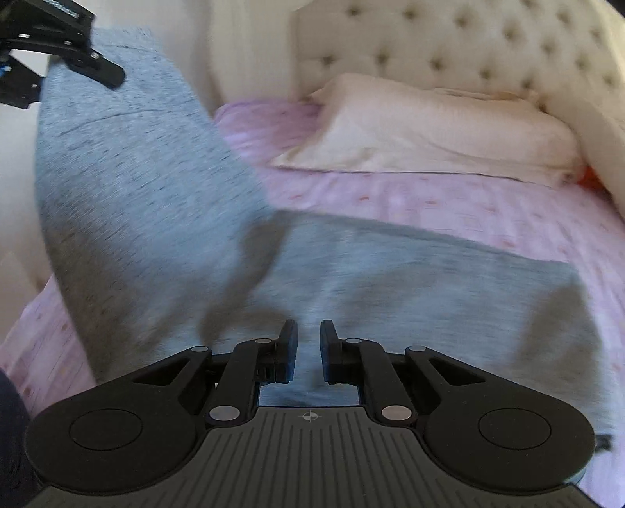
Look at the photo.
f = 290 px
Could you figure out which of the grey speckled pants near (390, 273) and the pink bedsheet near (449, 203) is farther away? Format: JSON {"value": "pink bedsheet"}
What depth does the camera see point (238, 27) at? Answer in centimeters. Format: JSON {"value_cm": 65.9}
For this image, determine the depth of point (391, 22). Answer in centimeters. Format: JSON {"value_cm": 57.2}
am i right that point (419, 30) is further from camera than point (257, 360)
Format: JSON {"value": true}
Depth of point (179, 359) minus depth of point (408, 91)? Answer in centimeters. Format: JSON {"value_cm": -40.4}
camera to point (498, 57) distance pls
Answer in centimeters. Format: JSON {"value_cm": 54.6}
